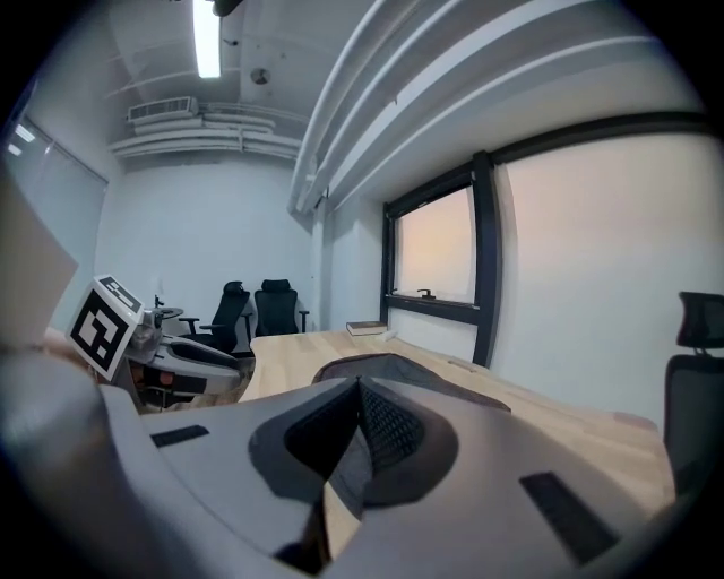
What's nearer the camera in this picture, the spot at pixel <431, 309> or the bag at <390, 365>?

bag at <390, 365>

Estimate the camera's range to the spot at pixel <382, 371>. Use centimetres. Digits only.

47.7

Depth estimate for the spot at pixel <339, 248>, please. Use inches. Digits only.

68.1

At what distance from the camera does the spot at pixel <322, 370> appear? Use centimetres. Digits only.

43.6

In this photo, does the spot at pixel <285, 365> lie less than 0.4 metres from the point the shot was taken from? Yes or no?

no

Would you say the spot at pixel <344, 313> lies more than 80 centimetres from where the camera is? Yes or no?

yes

